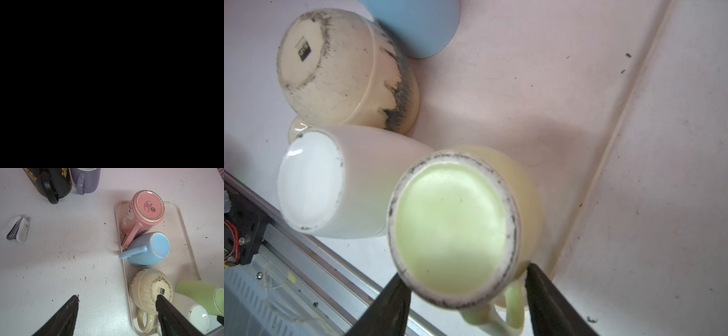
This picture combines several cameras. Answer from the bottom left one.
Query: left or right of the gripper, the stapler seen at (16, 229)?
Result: left
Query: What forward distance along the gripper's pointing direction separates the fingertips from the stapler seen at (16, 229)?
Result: 6.8 inches
